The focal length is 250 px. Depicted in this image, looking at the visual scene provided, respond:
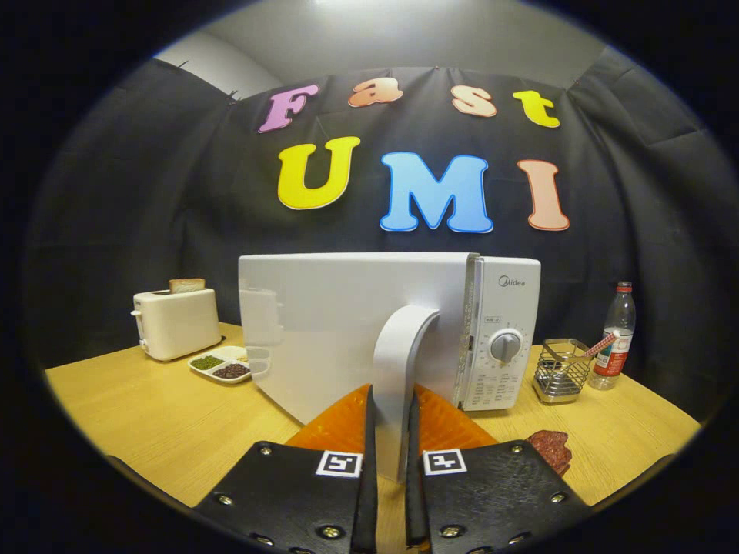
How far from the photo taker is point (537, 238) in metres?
0.643

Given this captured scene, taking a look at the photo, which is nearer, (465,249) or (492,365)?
(492,365)

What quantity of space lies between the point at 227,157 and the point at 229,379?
1056 millimetres

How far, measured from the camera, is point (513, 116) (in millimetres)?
669

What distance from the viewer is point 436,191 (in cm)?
71.3

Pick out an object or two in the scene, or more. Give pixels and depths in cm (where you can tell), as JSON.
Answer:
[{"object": "wooden table", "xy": [146, 415]}, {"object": "plastic bottle", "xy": [622, 310]}, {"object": "round dial", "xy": [506, 346], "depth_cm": 24.9}, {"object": "toaster", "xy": [175, 323]}, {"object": "divided dish", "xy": [223, 364], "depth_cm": 41.4}, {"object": "wire basket", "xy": [560, 372]}]

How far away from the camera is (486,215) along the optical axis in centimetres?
68.0

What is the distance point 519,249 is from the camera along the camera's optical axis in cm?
65.4

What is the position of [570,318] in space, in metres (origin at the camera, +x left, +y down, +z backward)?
(-0.626, 0.143, -0.599)

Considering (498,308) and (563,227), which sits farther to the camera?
(563,227)

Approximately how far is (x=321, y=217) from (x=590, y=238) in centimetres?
90.7

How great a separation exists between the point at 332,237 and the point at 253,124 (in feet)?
2.714

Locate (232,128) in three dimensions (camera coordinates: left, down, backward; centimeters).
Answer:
(69.7, -83.9, -89.5)

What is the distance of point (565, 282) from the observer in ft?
2.007

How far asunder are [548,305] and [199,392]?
89.1 cm

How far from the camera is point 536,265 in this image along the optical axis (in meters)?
0.238

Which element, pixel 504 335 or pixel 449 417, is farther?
pixel 504 335

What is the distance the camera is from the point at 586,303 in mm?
586
